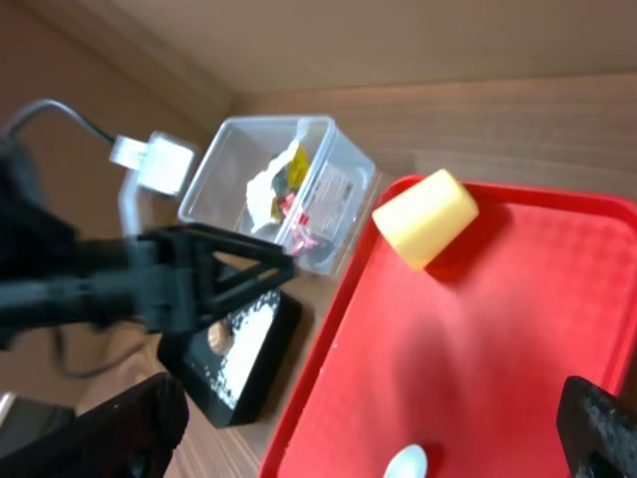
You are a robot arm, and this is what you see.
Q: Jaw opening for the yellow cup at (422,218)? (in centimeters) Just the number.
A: 8.3
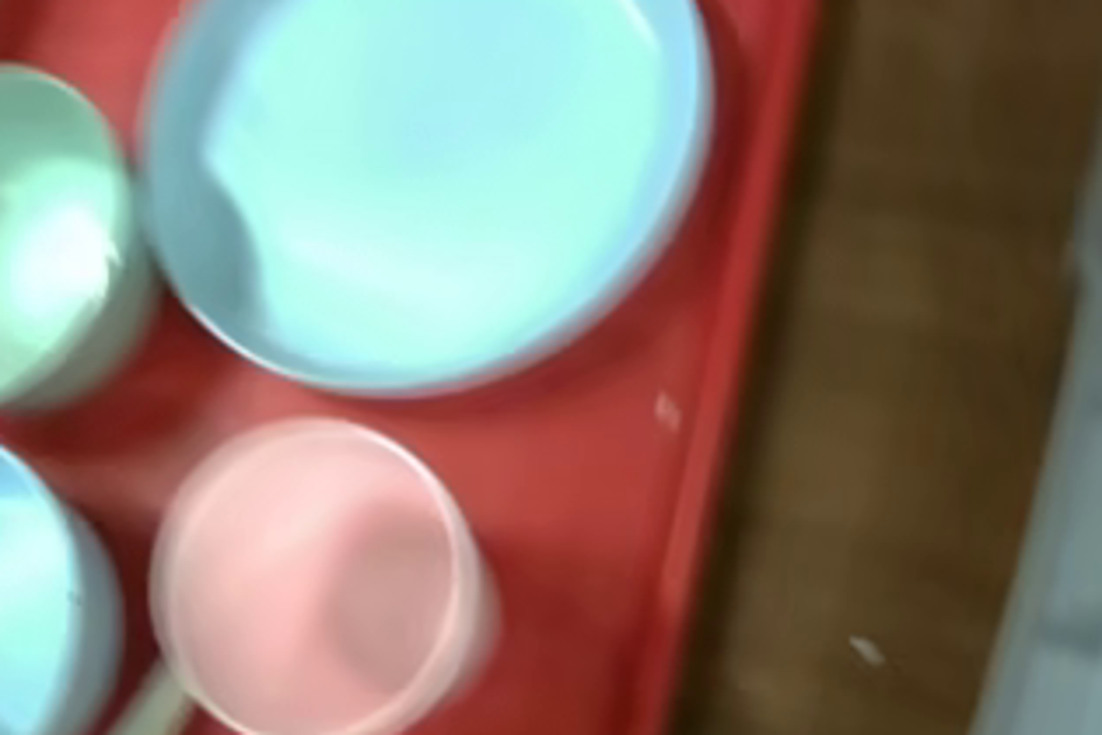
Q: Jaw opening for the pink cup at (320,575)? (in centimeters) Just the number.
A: 7.7
